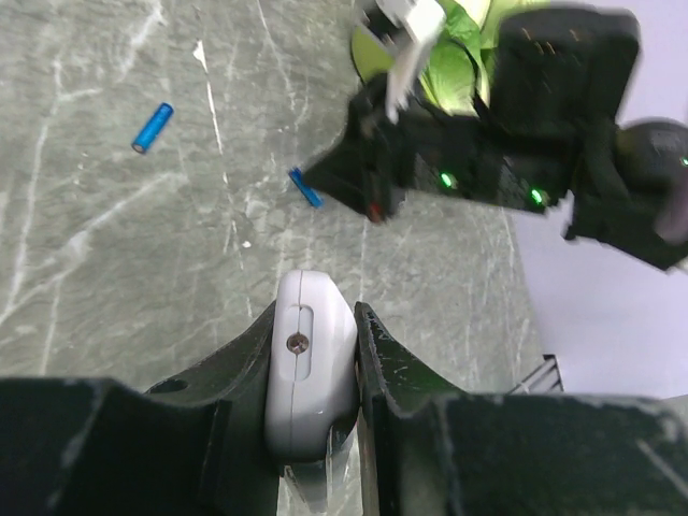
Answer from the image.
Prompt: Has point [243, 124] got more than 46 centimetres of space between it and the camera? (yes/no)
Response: no

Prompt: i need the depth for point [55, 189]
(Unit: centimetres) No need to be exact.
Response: 25 centimetres from the camera.

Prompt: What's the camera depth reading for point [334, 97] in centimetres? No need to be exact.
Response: It's roughly 46 centimetres from the lens.

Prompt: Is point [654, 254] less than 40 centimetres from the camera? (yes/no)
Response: yes

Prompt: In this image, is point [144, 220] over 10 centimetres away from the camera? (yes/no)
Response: yes

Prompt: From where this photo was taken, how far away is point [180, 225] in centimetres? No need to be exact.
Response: That's 30 centimetres.

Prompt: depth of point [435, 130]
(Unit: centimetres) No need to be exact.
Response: 28 centimetres, roughly.

